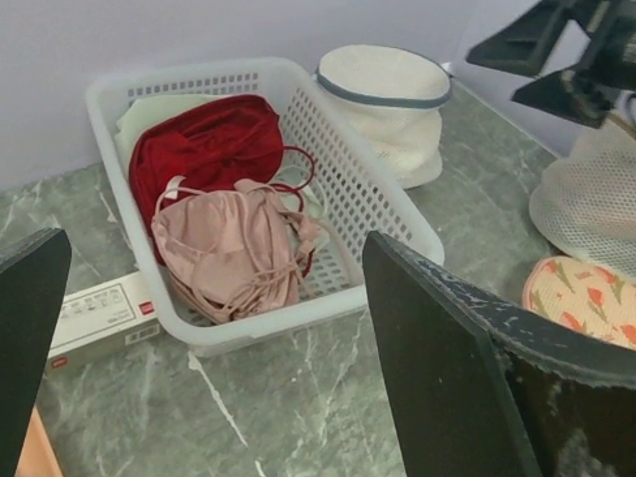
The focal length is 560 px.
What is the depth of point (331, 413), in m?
0.489
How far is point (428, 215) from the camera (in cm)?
68.0
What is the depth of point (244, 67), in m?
0.686
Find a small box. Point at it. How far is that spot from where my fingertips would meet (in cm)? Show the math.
Where the fingertips would meet: at (214, 244), depth ≈ 14.9 cm
Small box: at (106, 318), depth ≈ 49.4 cm
Forward = object depth - fingertip depth = 49.4 - 14.9 = 34.5 cm
Right of the fingertips ≈ -10.9 cm
Down from the fingertips ≈ 10.6 cm
Straight-line distance = sqrt(forward^2 + right^2 + down^2) = sqrt(34.5^2 + (-10.9)^2 + 10.6^2) = 37.7 cm
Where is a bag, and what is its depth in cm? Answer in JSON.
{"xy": [619, 200], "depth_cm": 58.2}
